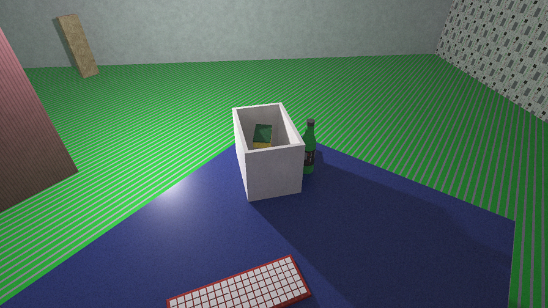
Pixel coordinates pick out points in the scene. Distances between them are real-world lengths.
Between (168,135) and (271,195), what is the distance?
1720 mm

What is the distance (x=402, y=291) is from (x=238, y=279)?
0.446 meters

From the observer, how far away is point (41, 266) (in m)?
1.516

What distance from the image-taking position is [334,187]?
1.097m

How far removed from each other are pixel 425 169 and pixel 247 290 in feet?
6.064

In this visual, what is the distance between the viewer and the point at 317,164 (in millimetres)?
1204

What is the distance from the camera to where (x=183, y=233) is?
928 mm

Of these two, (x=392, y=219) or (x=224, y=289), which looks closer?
(x=224, y=289)

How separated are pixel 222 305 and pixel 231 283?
6.0 centimetres

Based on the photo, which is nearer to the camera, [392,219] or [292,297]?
[292,297]

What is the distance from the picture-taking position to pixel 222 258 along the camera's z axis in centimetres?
86.1

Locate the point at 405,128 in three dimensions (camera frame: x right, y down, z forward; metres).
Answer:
(1.184, -0.234, 2.599)

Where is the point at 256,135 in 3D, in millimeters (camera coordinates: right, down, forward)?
(-64, -69, 1067)

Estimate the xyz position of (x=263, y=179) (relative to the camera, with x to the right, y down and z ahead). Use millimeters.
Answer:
(-37, 87, 989)

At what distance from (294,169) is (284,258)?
0.977 ft

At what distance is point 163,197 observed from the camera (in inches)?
41.40

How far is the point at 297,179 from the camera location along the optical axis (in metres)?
1.032

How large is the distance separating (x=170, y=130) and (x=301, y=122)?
117.6 centimetres

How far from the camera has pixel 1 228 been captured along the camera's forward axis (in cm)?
170.4

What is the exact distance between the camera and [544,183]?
2045 millimetres

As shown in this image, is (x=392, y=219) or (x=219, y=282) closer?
(x=219, y=282)
